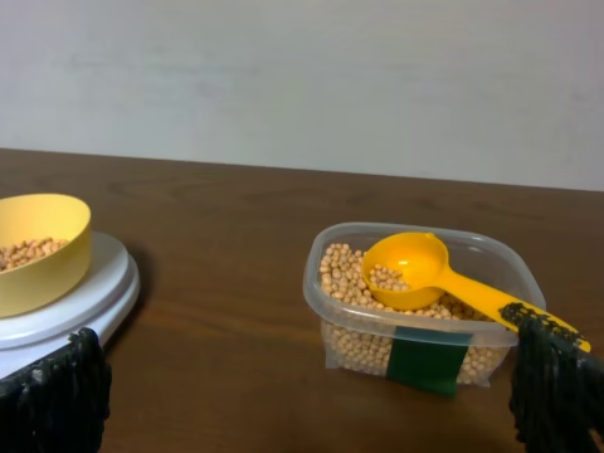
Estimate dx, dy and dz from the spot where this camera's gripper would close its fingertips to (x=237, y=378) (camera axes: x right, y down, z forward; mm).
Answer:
(-46, 74, 197)

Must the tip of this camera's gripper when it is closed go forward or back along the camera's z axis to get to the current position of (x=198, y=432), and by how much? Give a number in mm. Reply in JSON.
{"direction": "forward", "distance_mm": 161}

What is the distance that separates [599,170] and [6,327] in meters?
0.720

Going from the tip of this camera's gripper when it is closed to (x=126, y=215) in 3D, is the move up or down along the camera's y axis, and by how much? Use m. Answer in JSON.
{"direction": "up", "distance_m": 0.047}

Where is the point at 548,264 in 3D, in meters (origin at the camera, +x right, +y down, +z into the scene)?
(0.263, 0.041, 0.435)

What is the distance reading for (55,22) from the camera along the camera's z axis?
0.549 metres

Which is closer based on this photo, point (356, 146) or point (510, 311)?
point (510, 311)

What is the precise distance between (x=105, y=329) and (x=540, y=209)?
0.533m

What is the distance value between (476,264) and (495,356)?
0.088 m

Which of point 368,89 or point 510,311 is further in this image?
point 368,89

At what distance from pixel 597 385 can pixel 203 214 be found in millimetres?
454

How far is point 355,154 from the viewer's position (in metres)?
0.609

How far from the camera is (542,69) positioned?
52.6 cm

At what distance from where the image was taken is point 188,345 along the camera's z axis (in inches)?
12.44

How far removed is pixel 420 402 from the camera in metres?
0.276

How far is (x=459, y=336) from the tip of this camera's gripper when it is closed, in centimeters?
18.0

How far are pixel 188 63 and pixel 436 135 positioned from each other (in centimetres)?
36.2

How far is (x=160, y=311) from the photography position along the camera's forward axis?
349mm

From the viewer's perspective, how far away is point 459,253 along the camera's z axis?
0.332 meters

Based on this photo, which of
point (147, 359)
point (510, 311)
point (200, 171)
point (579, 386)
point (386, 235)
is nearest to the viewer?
point (579, 386)

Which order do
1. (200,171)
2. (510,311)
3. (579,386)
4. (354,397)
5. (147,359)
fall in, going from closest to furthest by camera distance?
(579,386) < (510,311) < (354,397) < (147,359) < (200,171)

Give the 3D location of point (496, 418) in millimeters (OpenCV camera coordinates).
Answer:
(127, 125, 266)

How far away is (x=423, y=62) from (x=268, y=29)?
0.208 meters

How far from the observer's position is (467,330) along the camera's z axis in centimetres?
24.4

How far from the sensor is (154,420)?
262mm

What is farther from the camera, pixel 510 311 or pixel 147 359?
pixel 147 359

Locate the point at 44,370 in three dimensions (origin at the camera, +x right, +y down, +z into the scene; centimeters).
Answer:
(-4.8, 2.7, 7.5)
